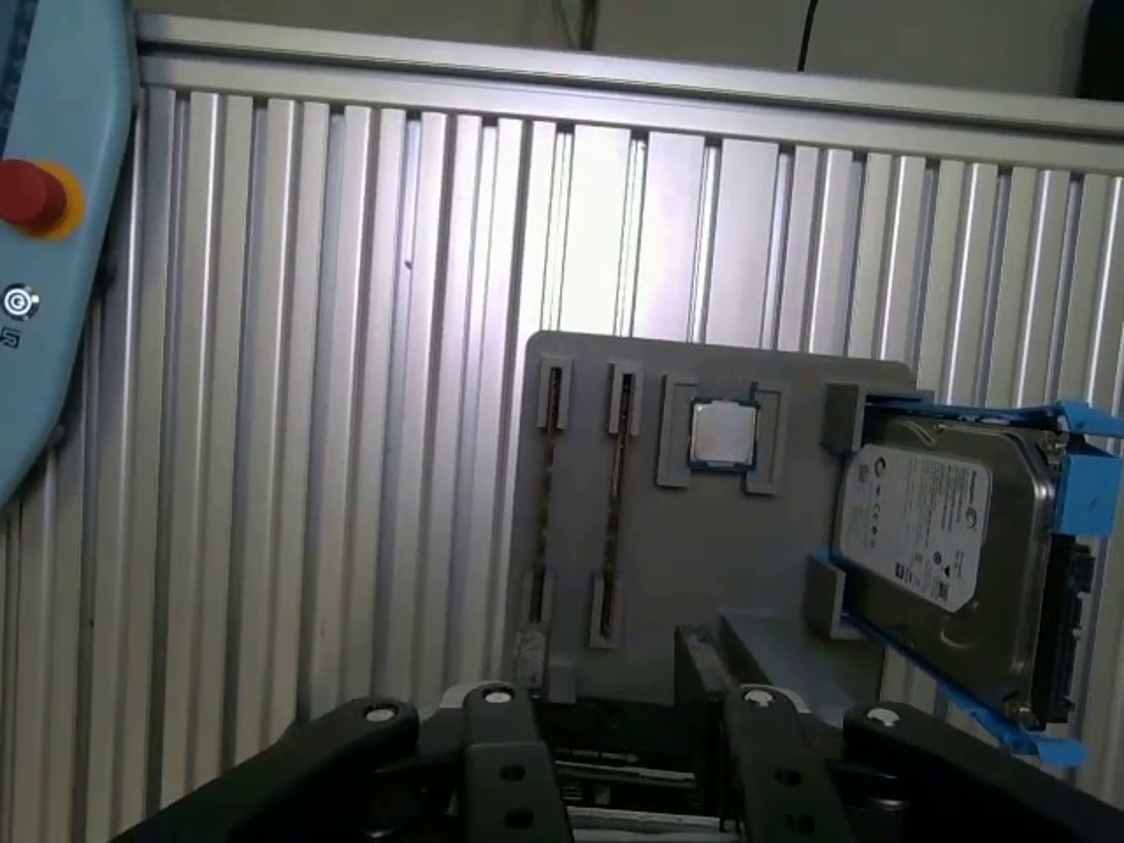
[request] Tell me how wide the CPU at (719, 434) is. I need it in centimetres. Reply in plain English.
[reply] A gripper closing on the CPU at (719, 434) needs an opening of about 3.4 centimetres.
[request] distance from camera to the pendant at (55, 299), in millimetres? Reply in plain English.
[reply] The z-distance from the camera to the pendant at (55, 299) is 330 millimetres.
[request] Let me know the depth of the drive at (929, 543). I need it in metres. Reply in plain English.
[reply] The camera sees the drive at (929, 543) at a depth of 0.282 metres.
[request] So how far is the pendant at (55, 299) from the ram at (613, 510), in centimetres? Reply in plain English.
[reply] Taking depth into account, the pendant at (55, 299) and the ram at (613, 510) are 29.2 centimetres apart.
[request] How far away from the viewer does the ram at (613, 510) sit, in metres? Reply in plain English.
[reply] Relative to the camera, the ram at (613, 510) sits at a depth of 0.362 metres.
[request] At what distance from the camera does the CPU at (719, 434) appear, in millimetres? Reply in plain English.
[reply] Looking through the camera, the CPU at (719, 434) is about 354 millimetres away.
